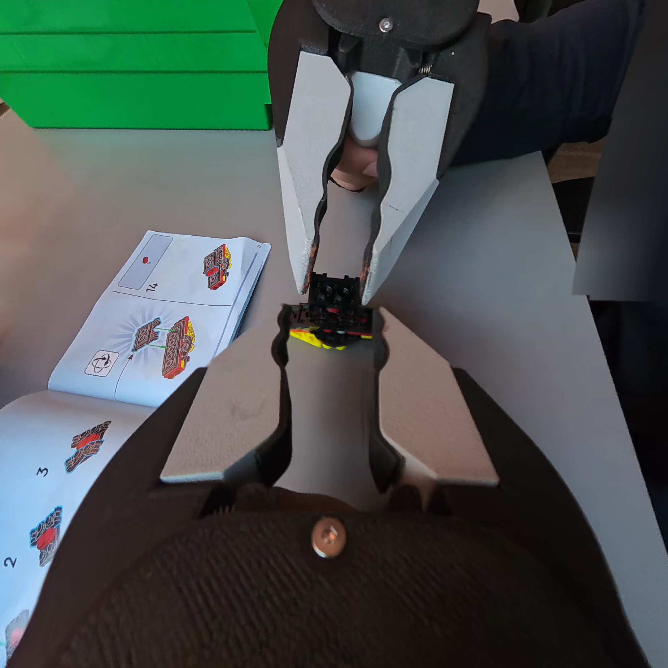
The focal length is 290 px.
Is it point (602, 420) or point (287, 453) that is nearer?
point (287, 453)

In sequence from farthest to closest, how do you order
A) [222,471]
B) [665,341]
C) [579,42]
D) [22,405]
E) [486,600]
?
[579,42], [665,341], [22,405], [222,471], [486,600]

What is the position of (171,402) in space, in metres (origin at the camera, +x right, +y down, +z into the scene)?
(-0.045, 0.019, 0.080)

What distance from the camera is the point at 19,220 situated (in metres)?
0.246

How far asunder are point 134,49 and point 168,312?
23.6cm

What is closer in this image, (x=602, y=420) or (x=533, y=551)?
(x=533, y=551)

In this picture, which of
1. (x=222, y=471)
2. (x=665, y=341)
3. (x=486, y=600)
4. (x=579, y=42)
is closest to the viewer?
(x=486, y=600)

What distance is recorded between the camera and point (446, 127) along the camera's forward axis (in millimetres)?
127

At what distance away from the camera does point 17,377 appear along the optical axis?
179 mm

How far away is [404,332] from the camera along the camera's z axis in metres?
0.110

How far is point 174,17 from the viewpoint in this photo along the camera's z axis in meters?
0.223

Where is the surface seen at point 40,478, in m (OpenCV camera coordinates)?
(-0.135, 0.067, 0.133)

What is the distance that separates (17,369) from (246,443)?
0.212 m

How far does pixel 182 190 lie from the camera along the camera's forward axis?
260 mm

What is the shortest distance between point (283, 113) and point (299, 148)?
1.6 centimetres

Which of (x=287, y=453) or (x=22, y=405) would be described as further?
(x=22, y=405)

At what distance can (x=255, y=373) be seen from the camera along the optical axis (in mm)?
90

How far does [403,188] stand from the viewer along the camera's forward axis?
5.04 inches

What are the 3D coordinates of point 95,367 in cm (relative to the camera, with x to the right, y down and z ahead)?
(-14.7, 2.1, 17.7)

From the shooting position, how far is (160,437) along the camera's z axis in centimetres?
7.1

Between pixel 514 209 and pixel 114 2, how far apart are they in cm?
34.4

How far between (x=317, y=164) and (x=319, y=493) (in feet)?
0.513

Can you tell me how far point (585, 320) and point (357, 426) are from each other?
0.537 feet
